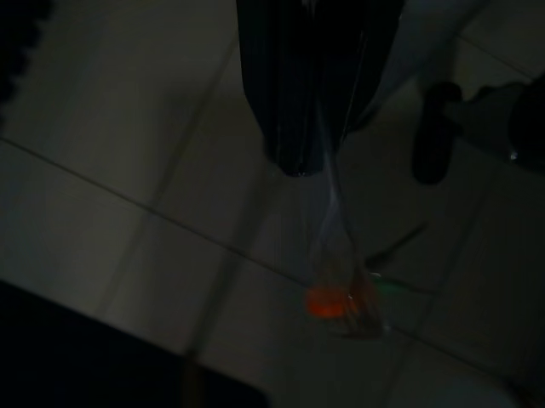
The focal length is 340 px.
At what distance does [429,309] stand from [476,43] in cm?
56.2

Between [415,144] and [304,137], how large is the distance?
68.0cm

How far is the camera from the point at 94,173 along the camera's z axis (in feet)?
2.327

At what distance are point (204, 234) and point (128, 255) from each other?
17.0 cm

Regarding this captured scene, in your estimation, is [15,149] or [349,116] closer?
[349,116]

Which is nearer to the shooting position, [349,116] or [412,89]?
[349,116]

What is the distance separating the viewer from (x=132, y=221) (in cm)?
71.2

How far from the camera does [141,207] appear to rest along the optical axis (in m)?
0.710

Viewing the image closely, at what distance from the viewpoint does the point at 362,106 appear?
8.2cm

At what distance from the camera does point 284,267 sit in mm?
719

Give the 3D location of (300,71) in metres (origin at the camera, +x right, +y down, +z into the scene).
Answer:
(0.006, -0.029, 0.070)

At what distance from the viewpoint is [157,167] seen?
2.322 ft

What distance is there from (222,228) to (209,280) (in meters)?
0.115

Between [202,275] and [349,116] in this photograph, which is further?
[202,275]

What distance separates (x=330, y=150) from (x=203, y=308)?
70.9 cm

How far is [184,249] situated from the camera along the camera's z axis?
0.715 meters

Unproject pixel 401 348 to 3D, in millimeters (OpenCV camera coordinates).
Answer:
(286, 311, 750)

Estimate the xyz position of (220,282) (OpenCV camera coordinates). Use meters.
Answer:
(-0.113, 0.155, 0.719)

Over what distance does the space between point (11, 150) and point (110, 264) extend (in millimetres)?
321

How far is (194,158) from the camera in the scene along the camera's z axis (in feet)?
2.317

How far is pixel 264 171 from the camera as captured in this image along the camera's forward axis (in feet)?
2.317
